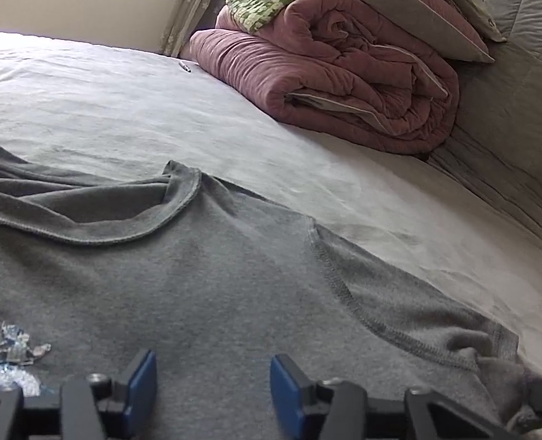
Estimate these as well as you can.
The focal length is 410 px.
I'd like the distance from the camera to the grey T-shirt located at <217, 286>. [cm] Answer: 20.6 cm
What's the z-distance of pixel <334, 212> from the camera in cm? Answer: 38.4 cm
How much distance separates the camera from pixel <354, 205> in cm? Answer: 42.9 cm
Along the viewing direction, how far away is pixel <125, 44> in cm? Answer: 199.8 cm
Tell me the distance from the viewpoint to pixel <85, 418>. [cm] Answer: 7.2 cm
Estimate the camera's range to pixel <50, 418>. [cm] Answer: 8.0 cm
